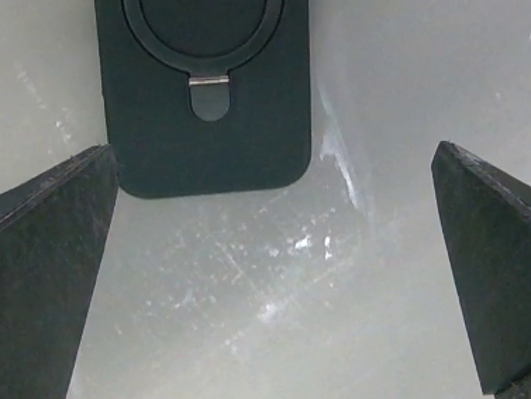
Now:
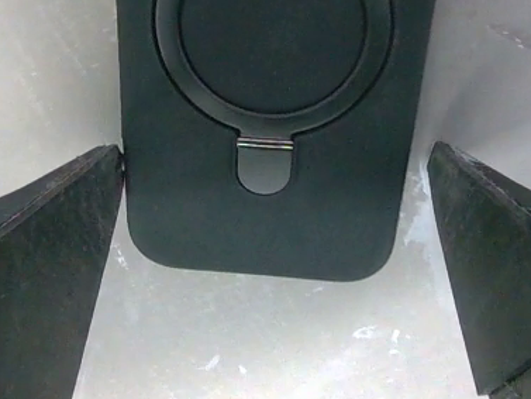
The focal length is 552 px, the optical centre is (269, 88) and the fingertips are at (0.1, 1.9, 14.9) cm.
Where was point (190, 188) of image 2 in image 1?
[158, 125]
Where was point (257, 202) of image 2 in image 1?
[207, 129]
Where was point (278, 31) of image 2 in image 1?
out of view
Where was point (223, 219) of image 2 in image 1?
[183, 147]
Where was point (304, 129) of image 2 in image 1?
[235, 65]
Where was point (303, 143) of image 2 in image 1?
[235, 76]
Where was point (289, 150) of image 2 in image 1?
[226, 83]
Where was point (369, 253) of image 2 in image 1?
[295, 159]
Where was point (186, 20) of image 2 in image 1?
out of view
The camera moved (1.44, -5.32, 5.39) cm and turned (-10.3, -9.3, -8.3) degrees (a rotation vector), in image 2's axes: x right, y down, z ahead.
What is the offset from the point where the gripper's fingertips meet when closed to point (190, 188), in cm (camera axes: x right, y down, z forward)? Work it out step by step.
Match in image 1: (158, 125)
Lens distortion: small
Corrected for the turn = (158, 125) rotated by (10.3, 9.3, 8.3) degrees = (252, 16)
Shift in y = 16 - 188 = -172 px
Pixels from centre = 16 - 88 = -72 px
Depth = (focal length * move down - pixels from centre * move ahead) / shift = (552 * (-5.32) - (-72) * 5.39) / (-172) = (-2936.64 - (-388.08)) / (-172) = -2548.56 / (-172) = 14.8 cm
Right of the camera = (x - centre x) * depth / focal length = (190 - 269) * 14.8 / 552 = -2.1 cm
Down from the camera = (y - centre y) * depth / focal length = (188 - 88) * 14.8 / 552 = 2.7 cm
Offset = (right, down, depth) - fingertips = (-2.1, 2.7, 14.8) - (0.1, 1.9, 14.9) = (-2.2, 0.8, -0.1) cm
Between the fingers? maybe
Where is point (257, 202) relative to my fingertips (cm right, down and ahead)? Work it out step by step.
Match in image 1: (207, 129)
Lens distortion: small
Corrected for the turn = (207, 129) rotated by (10.3, 9.3, 8.3) degrees = (299, 27)
Shift in y = 27 - 202 = -175 px
Pixels from centre = 27 - 88 = -61 px
Depth = (focal length * move down - pixels from centre * move ahead) / shift = (552 * (-5.32) - (-61) * 5.39) / (-175) = (-2936.64 - (-328.79)) / (-175) = -2607.85 / (-175) = 14.9 cm
Right of the camera = (x - centre x) * depth / focal length = (257 - 269) * 14.9 / 552 = -0.3 cm
Down from the camera = (y - centre y) * depth / focal length = (202 - 88) * 14.9 / 552 = 3.1 cm
Offset = (right, down, depth) - fingertips = (-0.3, 3.1, 14.9) - (0.1, 1.9, 14.9) = (-0.4, 1.2, 0.0) cm
Between the fingers? yes
